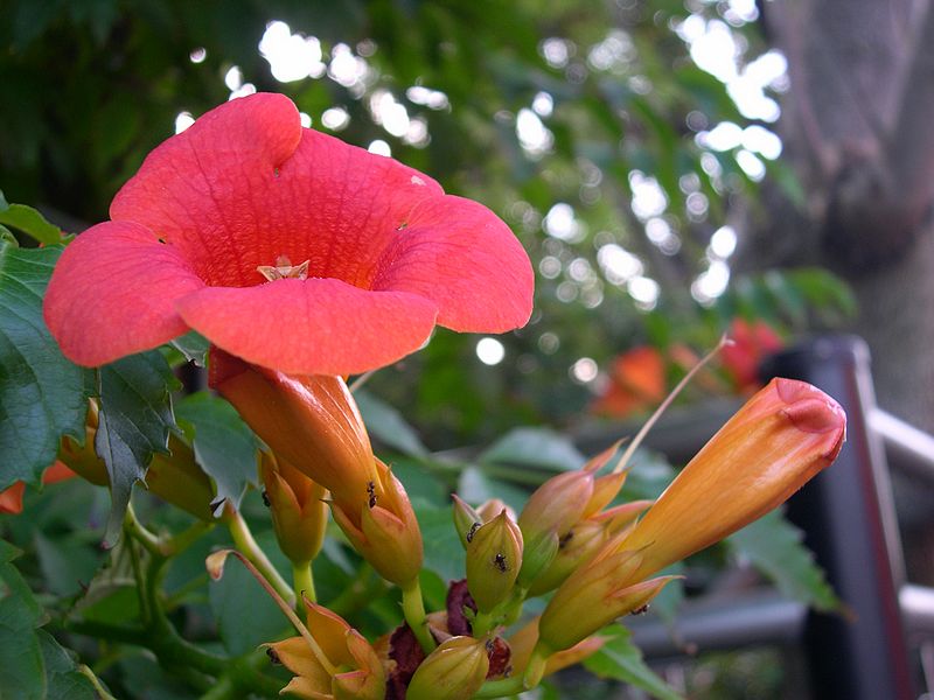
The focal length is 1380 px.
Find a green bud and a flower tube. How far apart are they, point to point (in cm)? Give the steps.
Green bud: at (494, 561), depth ~ 19.6 cm
Flower tube: at (703, 505), depth ~ 20.5 cm
Gap in the image plane ~ 3.2 cm
Depth gap = 20.5 - 19.6 = 0.9 cm
Total distance = sqrt(gap in the image plane**2 + depth gap**2) = sqrt(3.2**2 + 0.9**2) = 3.3 cm
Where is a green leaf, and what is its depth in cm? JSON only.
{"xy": [132, 425], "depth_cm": 19.4}
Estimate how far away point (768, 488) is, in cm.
19.8
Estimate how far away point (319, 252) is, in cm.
21.6
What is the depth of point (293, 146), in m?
0.21
